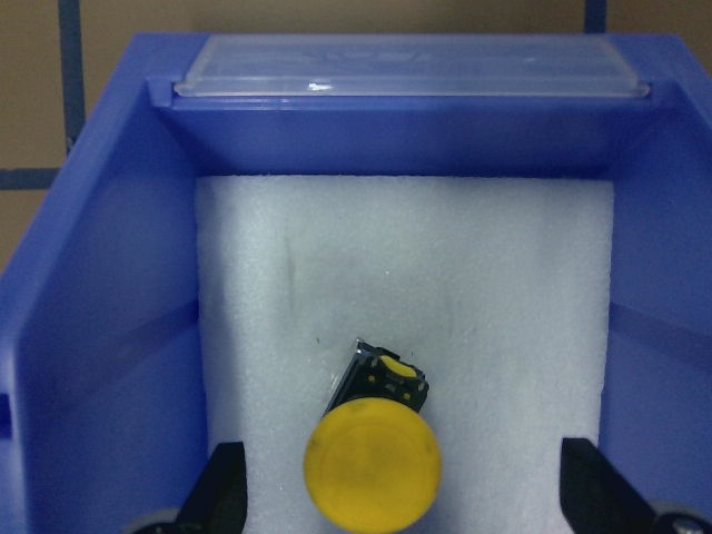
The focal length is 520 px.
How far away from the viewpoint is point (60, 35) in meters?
0.236

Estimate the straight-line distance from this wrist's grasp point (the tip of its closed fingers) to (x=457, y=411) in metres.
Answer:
0.068

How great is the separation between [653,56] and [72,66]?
9.60 inches

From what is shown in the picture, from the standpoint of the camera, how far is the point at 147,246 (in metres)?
0.174

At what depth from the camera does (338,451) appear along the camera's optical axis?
14.0 cm

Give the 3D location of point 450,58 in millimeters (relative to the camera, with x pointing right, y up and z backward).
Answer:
(32, 75, -184)

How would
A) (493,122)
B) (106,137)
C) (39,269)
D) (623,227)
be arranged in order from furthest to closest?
(623,227)
(493,122)
(106,137)
(39,269)

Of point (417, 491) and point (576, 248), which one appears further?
point (576, 248)

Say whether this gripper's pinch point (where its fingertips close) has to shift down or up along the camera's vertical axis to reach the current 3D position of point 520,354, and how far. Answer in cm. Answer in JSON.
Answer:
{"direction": "up", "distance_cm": 2.1}

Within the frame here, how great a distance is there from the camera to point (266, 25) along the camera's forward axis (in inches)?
9.26

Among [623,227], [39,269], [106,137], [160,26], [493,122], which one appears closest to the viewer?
[39,269]

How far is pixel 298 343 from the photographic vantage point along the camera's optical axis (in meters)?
0.218

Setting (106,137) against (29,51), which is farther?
(29,51)

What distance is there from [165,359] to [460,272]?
4.75 inches

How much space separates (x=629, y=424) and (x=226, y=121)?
19.1 cm

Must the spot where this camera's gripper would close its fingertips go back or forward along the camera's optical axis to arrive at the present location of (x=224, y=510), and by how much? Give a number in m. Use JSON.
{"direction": "back", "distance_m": 0.037}

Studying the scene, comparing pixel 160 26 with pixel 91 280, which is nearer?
pixel 91 280

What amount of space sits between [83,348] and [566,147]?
0.175 metres

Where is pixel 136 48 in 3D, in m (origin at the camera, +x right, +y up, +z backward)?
(-0.080, 0.079, -0.185)

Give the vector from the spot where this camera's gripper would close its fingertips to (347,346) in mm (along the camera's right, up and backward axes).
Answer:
(-17, 25, -58)

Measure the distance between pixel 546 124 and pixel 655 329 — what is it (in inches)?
3.29

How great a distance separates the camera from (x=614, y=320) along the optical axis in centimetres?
21.3

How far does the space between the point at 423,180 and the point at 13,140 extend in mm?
192

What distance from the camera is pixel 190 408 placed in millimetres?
210

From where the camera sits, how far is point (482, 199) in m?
0.214

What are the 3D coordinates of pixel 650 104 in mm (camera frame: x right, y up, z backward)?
(98, 55, -173)

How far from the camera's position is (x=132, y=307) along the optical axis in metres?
0.164
